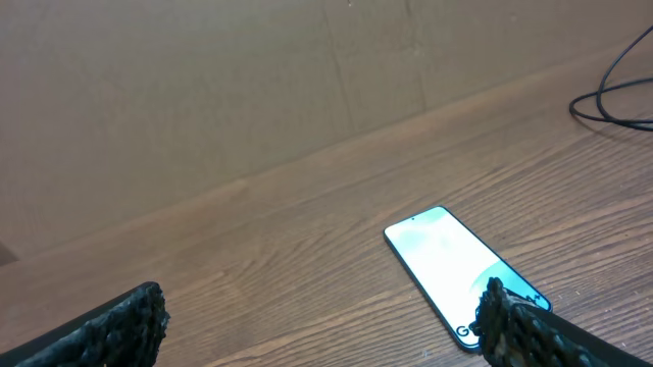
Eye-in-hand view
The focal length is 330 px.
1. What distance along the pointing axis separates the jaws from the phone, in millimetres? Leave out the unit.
167
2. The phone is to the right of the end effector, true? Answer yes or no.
Yes.
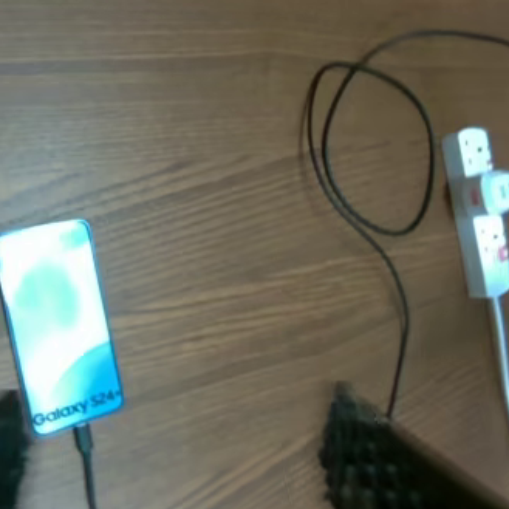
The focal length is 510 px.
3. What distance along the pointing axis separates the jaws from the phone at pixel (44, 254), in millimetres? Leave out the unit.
275
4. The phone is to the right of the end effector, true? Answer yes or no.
No.
